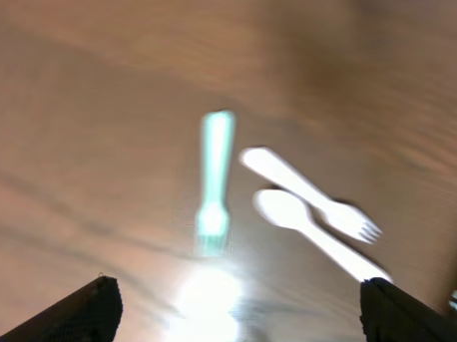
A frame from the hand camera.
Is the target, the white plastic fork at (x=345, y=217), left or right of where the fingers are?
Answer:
Right.
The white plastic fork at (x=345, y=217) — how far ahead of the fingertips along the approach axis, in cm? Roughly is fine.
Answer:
About 23 cm.
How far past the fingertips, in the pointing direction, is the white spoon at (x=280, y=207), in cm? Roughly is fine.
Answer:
About 23 cm.
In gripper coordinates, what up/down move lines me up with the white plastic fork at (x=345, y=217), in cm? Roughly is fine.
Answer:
12 cm down.
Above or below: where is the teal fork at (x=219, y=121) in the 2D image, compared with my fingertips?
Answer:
Above.
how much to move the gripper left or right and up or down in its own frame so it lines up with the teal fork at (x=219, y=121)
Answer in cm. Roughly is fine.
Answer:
2 cm left, then 3 cm down.
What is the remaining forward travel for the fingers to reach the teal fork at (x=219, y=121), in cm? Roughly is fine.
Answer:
About 28 cm.
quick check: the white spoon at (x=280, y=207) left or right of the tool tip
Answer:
Right.
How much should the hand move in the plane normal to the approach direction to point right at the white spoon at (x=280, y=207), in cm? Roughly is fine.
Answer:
5 cm right, then 11 cm down.
